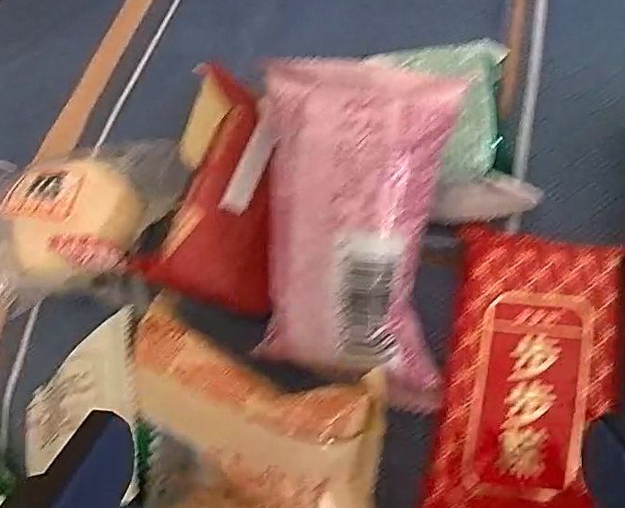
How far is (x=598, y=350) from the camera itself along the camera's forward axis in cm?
15.2

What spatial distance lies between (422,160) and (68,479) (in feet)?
0.387

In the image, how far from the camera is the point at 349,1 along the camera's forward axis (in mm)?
252

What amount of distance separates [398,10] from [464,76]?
0.072 m

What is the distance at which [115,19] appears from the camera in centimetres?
31.3

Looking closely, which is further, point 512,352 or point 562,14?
point 562,14

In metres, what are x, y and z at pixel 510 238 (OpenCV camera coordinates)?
(0.065, -0.005, 0.179)

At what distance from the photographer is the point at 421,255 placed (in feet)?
0.638

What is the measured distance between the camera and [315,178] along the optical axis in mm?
154

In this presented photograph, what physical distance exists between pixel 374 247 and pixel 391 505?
82 millimetres

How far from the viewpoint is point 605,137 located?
0.187 metres

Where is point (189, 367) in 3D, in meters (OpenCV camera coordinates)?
(-0.037, 0.034, 0.165)

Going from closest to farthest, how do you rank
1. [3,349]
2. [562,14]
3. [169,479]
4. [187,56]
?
[169,479], [562,14], [3,349], [187,56]

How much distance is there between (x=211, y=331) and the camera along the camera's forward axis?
0.208 m

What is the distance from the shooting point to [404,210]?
15.2 cm

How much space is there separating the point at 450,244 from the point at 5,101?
296 millimetres

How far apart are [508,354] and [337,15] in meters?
0.176

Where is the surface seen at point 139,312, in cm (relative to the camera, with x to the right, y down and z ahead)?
(-6.0, 2.0, 19.0)

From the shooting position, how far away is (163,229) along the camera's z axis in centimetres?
20.5

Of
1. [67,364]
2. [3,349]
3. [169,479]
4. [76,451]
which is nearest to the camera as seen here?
[76,451]

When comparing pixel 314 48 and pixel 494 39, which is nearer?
pixel 494 39

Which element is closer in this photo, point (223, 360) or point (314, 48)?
point (223, 360)

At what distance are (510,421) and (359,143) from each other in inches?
3.59
